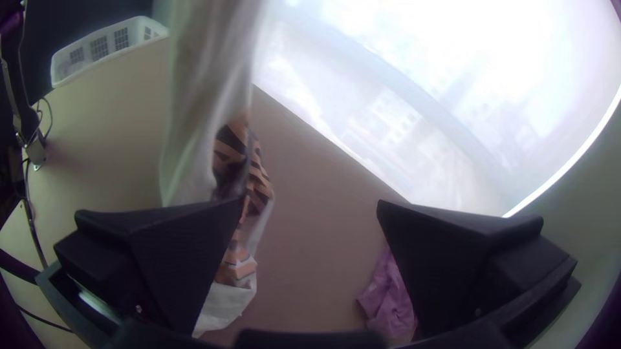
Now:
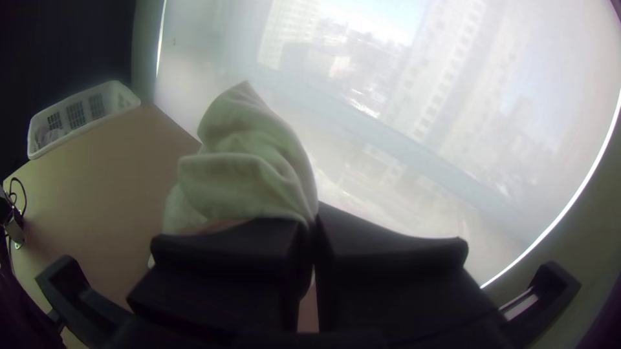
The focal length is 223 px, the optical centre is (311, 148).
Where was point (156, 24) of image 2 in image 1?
out of view
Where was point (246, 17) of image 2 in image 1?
out of view
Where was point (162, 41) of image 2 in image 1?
out of view
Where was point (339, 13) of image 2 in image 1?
out of view
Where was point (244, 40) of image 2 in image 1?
out of view
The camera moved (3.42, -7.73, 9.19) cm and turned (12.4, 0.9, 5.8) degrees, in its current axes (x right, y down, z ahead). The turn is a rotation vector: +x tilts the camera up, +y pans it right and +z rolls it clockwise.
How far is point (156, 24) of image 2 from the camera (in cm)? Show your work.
In image 1: out of view, so can't triangulate
Estimated depth ≈ 87.0 cm
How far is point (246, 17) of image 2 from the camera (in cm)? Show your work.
In image 1: out of view, so can't triangulate
Estimated depth ≈ 63.0 cm
